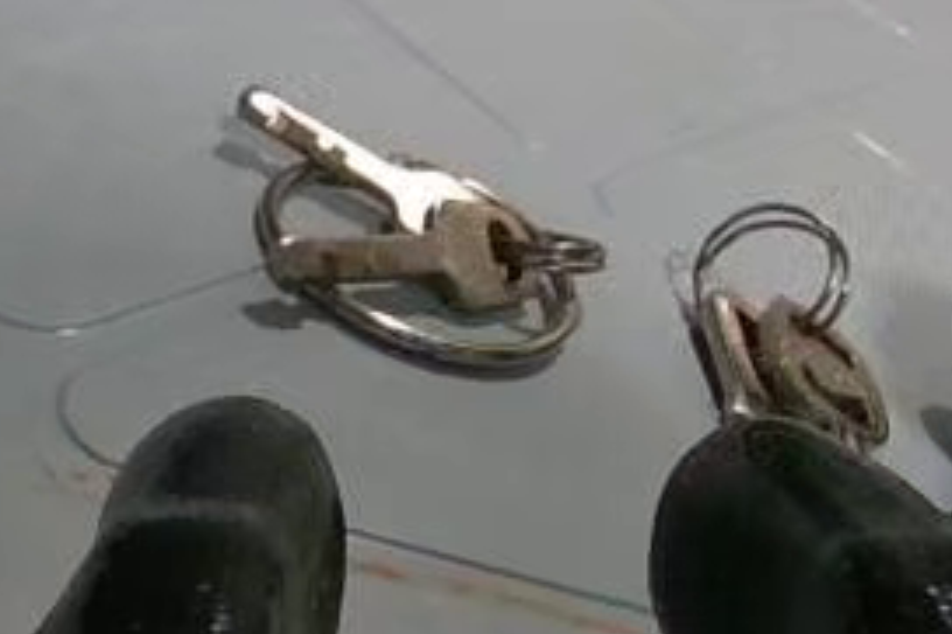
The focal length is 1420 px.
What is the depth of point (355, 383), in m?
0.162
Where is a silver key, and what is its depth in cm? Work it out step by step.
Pixel: (411, 194)
Edge pixels: (238, 117), (439, 207)
Size in pixels = √((439 - 238)² + (207 - 117)²) = 220 px
Actual size ≈ 3.1 cm
Distance from the camera = focal length × actual size / size in pixels = 1420 × 3.1 / 220 = 20.0 cm
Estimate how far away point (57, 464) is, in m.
0.133
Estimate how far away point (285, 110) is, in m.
0.200
